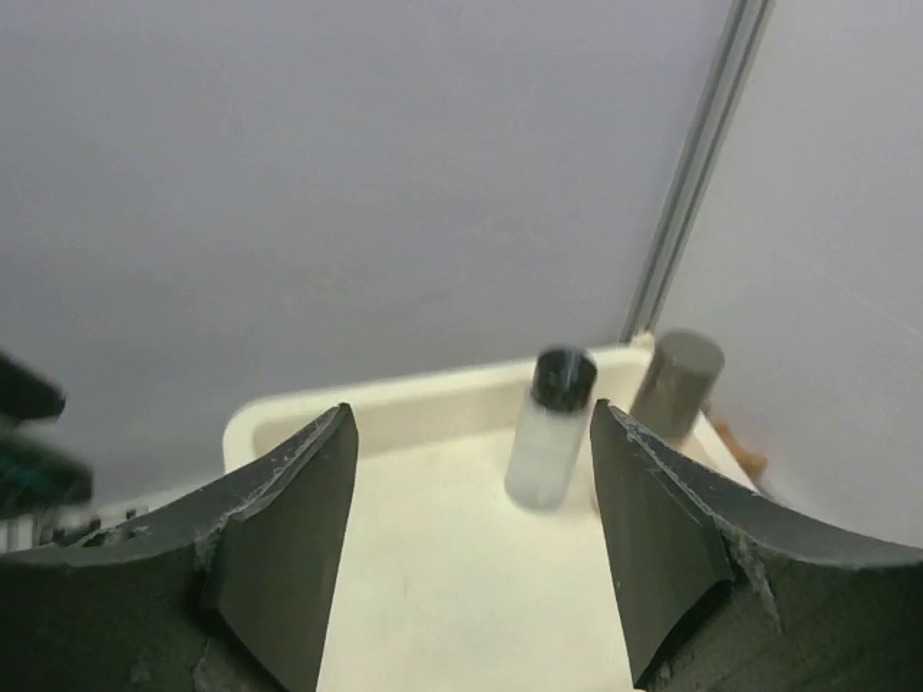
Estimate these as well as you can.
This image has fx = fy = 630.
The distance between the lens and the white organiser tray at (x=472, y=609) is twenty-nine centimetres.
